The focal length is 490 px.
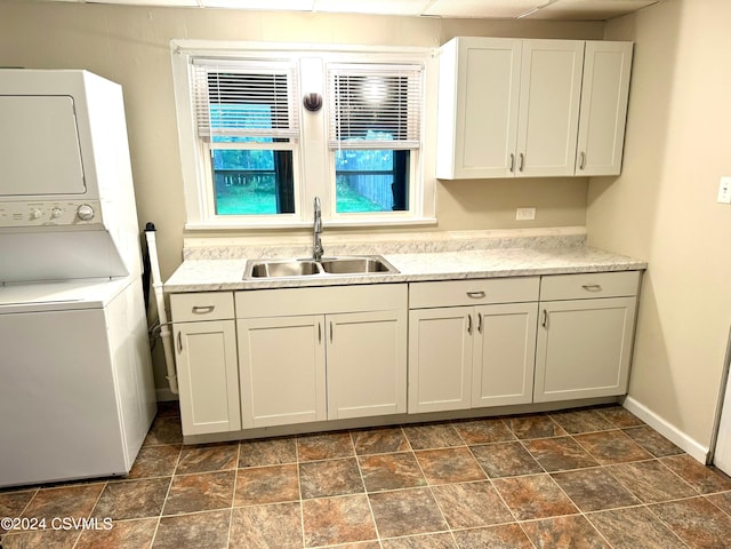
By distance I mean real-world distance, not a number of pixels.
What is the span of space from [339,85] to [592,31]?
5.21 feet

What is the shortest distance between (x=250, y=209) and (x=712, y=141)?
2.43m

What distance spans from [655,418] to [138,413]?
2.77 m

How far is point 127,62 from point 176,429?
6.56ft

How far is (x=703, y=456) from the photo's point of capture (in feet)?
7.87

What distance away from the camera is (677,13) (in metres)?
2.44

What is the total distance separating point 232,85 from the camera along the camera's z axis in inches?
108

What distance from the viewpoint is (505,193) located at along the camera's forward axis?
3127 mm

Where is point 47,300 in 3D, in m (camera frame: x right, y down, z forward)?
(-1.34, 0.11, 2.07)

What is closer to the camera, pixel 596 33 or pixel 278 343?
pixel 278 343

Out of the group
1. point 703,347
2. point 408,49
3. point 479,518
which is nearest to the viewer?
point 479,518

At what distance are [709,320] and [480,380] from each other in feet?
3.74

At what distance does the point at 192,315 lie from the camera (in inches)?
93.4

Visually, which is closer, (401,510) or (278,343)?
(401,510)

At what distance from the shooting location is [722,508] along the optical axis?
82.4 inches

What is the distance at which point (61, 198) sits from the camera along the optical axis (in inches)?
83.9

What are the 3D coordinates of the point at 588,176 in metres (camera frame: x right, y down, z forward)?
(1.40, -0.61, 3.08)

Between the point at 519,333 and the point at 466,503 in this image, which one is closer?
the point at 466,503

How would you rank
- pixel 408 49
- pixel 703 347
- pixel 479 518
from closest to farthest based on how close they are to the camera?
1. pixel 479 518
2. pixel 703 347
3. pixel 408 49

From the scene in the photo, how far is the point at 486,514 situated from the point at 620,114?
7.43 ft

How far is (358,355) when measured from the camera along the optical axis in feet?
8.43

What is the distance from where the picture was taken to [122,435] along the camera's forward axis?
2256 mm

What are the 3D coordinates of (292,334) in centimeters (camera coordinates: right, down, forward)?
(-37, 30, 248)
